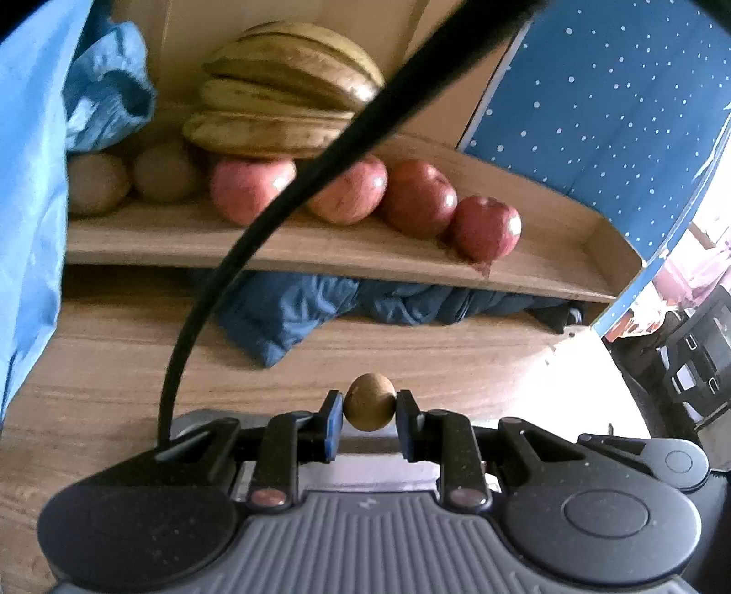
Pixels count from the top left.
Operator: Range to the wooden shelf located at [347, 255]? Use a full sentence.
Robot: Relative to the camera, the wooden shelf located at [347, 255] sits at a depth of 25.6 centimetres.
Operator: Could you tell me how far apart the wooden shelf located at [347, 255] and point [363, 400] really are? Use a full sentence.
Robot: Taking depth into account, the wooden shelf located at [347, 255] and point [363, 400] are 13.8 centimetres apart.
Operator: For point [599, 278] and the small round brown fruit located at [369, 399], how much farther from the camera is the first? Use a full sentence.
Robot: Depth-wise, point [599, 278] exceeds the small round brown fruit located at [369, 399] by 26.8 centimetres.
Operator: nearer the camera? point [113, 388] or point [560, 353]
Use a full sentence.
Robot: For point [113, 388] versus point [560, 353], closer to the camera is point [113, 388].
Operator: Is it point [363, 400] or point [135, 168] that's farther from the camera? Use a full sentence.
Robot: Looking at point [363, 400] and point [135, 168], the one further back is point [135, 168].
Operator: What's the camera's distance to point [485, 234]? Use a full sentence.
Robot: From the look of it, point [485, 234] is 28.2 centimetres from the camera.
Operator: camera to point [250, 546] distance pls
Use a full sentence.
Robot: Point [250, 546] is at a depth of 4.5 centimetres.
